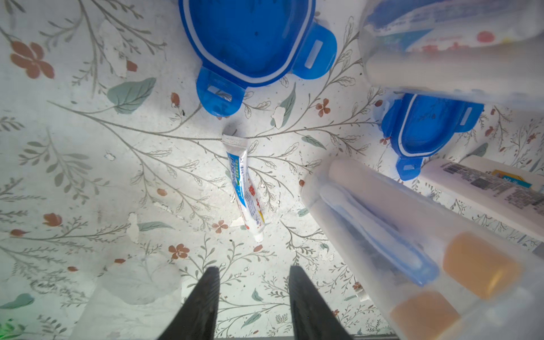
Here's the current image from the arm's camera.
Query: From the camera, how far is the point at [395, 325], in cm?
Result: 10.5
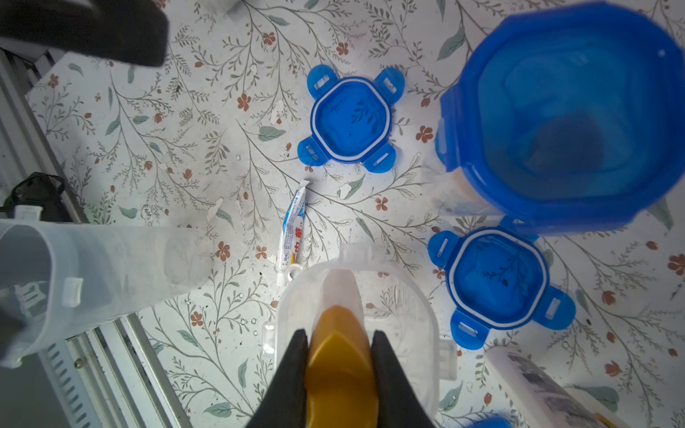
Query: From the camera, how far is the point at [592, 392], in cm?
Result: 20.8
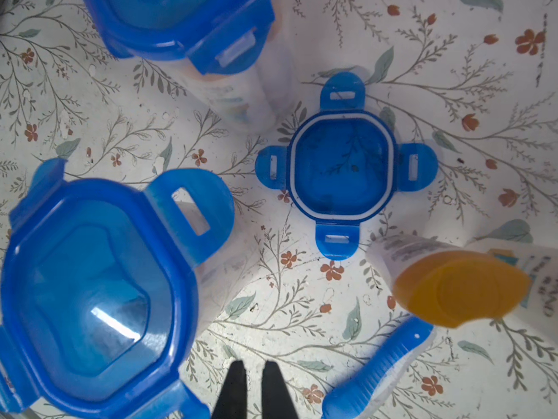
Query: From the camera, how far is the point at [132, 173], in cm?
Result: 26.1
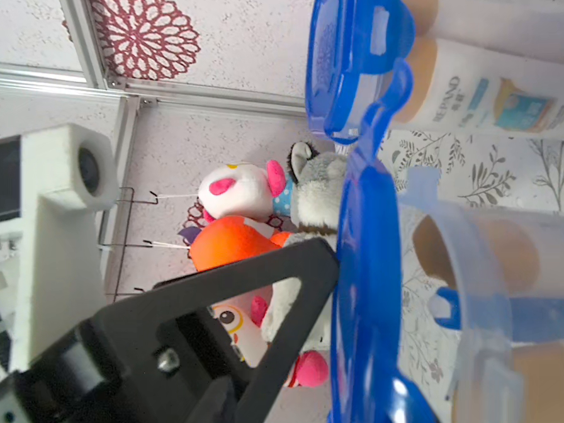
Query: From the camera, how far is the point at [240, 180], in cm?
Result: 64.3
